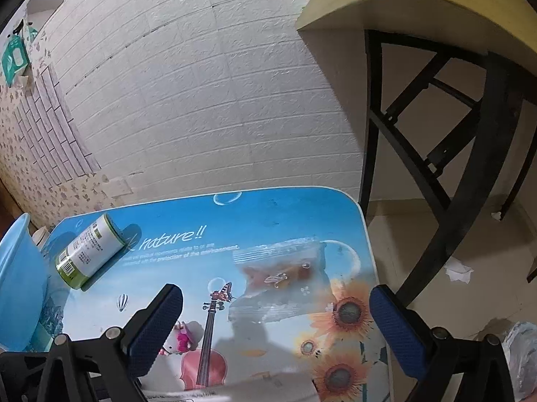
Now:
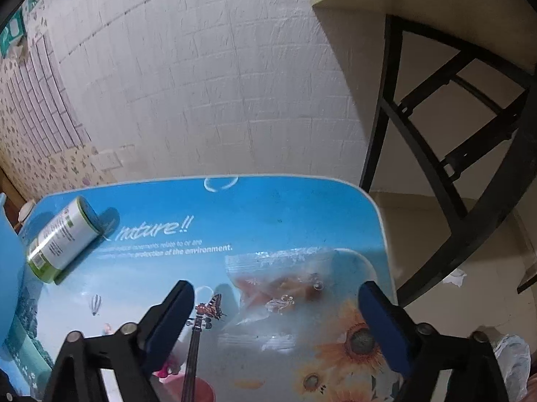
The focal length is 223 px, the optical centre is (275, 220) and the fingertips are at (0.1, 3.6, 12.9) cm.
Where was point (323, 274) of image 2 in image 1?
[310, 257]
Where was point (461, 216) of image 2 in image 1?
[445, 208]
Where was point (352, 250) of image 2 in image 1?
[337, 241]
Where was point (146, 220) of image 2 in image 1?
[166, 232]
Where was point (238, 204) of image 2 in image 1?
[242, 213]
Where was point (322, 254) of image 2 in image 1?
[310, 243]
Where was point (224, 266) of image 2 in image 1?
[232, 259]
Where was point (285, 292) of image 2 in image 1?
[280, 271]
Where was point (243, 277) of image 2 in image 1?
[247, 264]
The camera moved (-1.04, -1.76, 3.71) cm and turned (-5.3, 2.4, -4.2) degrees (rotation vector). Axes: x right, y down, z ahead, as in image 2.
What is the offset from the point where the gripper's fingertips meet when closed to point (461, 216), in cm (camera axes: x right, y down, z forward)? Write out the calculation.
In image 1: (445, 208)
Lens distortion: too large to triangulate
Depth ≈ 19.7 cm
Right of the camera ≈ 22.1 cm
Down from the camera ≈ -0.4 cm
From the fingertips = (right, down, depth) - fingertips = (22.1, -0.4, 19.7) - (0.1, 3.6, 12.9) = (22.0, -4.0, 6.8) cm
Between the fingers? no
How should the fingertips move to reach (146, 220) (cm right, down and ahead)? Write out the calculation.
In image 1: (166, 232)
Lens distortion: significant, but it mostly cancels in the depth
With the camera's turn undone = (166, 232) rotated by (5.3, -2.4, 4.2) degrees = (154, 203)
Shift in y = 203 - 220 = -17 px
Pixels from centre = 203 - 220 = -17 px
Depth = (focal length * move down - pixels from centre * move ahead) / shift = (223 * (-1.76) - (-17) * 3.71) / (-17) = (-392.48 - (-63.07)) / (-17) = -329.41 / (-17) = 19.4 cm
Right of the camera ≈ -12.8 cm
Down from the camera ≈ 0.0 cm
From the fingertips = (right, down, depth) - fingertips = (-12.8, 0.0, 19.4) - (0.1, 3.6, 12.9) = (-12.9, -3.6, 6.5) cm
Between the fingers? no
